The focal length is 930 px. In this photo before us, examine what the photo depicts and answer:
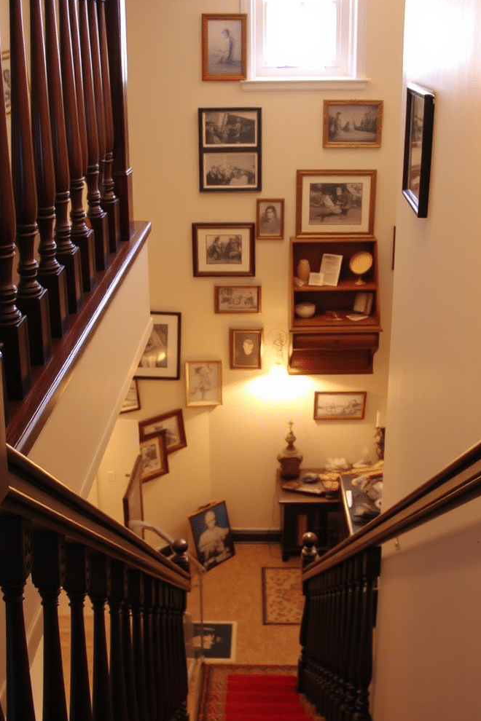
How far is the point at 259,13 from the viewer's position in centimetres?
745

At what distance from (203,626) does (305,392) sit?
228cm

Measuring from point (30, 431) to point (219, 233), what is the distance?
587 cm

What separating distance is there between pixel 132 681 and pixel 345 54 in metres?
6.35

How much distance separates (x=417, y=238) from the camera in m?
3.61

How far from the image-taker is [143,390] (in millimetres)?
8120

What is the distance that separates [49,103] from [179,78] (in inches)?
206

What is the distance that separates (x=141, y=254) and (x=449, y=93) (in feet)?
4.71

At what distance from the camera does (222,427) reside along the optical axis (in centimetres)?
840

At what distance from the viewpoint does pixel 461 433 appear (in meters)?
2.69

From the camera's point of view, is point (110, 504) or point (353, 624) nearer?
point (353, 624)

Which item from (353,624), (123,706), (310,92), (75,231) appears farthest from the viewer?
(310,92)

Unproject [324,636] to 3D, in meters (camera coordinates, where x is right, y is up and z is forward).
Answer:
(0.41, -1.34, 4.46)

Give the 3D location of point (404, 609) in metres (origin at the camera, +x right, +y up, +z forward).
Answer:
(0.65, -0.98, 3.62)

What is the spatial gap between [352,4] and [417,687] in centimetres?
574

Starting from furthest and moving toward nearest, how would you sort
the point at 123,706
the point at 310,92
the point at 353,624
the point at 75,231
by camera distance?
the point at 310,92 > the point at 353,624 > the point at 75,231 > the point at 123,706

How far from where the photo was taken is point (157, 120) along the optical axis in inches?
297

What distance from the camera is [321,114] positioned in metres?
7.53

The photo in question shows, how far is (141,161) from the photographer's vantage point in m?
7.61

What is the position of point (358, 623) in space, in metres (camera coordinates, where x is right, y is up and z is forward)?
(0.46, -1.02, 3.57)

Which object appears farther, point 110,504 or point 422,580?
point 110,504

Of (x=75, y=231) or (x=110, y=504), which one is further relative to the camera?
(x=110, y=504)

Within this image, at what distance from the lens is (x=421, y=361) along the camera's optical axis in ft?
11.3
